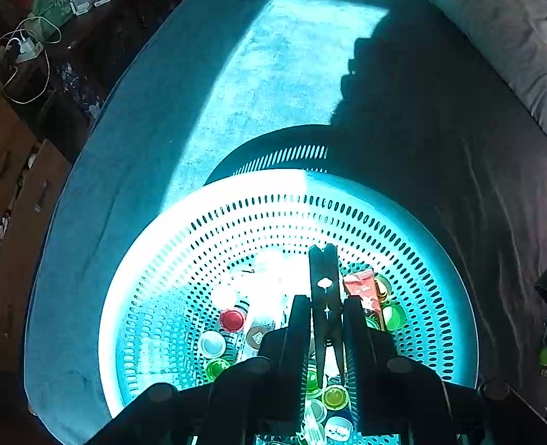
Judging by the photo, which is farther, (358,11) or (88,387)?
(358,11)

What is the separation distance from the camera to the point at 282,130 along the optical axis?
0.47m

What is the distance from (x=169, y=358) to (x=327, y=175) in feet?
0.87

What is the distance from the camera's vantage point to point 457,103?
1.591 feet

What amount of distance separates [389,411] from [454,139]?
511 mm

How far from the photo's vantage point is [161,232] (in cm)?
30.1

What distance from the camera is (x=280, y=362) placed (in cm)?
8.5

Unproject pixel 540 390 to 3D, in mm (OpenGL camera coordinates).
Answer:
(375, -253, -292)

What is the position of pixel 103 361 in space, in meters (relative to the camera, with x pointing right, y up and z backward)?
(-0.159, -0.123, -0.241)

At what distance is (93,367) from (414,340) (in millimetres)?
412

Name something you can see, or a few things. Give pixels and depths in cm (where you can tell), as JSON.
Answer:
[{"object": "teal blanket", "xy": [272, 72], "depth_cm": 51.9}, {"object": "grey duvet", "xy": [506, 30], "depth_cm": 47.1}, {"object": "round turquoise perforated basket", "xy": [168, 238], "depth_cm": 30.8}, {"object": "red packet", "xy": [361, 288]}, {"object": "dark clothespin", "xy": [324, 291], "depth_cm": 11.3}]

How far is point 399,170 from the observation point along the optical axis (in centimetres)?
43.7

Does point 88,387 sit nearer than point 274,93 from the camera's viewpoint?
Yes

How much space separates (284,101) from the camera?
1.611ft

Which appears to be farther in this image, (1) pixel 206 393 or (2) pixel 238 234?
(2) pixel 238 234

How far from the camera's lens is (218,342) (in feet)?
1.14

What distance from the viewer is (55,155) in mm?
943

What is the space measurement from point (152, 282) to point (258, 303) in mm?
123
